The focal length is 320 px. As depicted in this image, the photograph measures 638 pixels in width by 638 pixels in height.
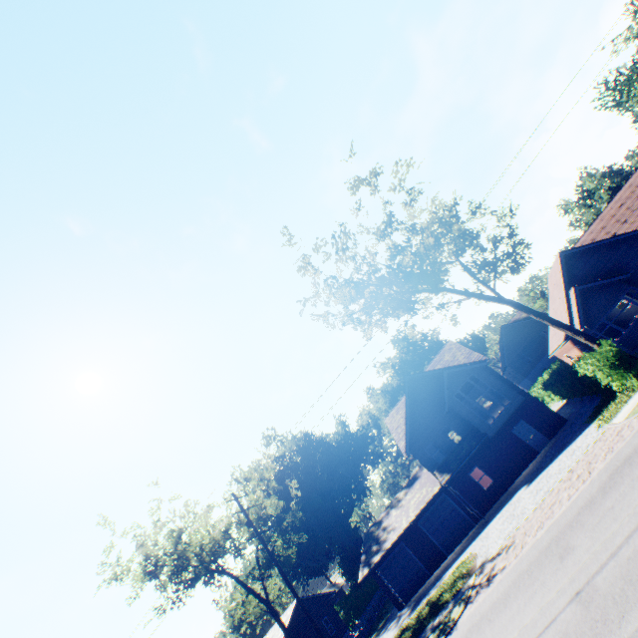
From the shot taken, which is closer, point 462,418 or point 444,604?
point 444,604

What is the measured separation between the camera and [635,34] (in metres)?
22.4

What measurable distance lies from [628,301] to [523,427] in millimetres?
11807

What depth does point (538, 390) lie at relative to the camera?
3428 centimetres

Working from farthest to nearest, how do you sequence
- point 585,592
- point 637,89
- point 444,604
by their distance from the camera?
point 637,89, point 444,604, point 585,592

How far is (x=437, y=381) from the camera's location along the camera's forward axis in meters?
28.8

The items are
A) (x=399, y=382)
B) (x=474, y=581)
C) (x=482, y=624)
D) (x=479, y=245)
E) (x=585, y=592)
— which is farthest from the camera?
(x=399, y=382)

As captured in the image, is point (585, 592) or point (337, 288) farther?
point (337, 288)

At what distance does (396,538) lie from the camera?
26.0 m

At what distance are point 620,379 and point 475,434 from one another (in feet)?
39.1

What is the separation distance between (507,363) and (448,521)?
118ft

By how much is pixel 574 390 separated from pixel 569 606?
66.4ft

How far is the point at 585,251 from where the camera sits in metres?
26.1

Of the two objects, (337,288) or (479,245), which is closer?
(479,245)

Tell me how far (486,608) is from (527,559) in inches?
96.2

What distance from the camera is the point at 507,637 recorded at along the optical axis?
31.5ft

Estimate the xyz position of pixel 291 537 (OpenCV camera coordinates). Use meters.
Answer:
(-2.52, 20.11, 29.31)

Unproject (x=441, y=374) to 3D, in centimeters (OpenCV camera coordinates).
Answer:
(1101, 499, 2877)

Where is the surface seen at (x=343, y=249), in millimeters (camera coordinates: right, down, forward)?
(1566, -4442, 20453)

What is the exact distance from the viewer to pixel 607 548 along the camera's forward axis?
8.59m

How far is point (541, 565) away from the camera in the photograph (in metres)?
11.0

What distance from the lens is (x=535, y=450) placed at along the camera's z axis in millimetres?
24328

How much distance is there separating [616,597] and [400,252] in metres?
17.2
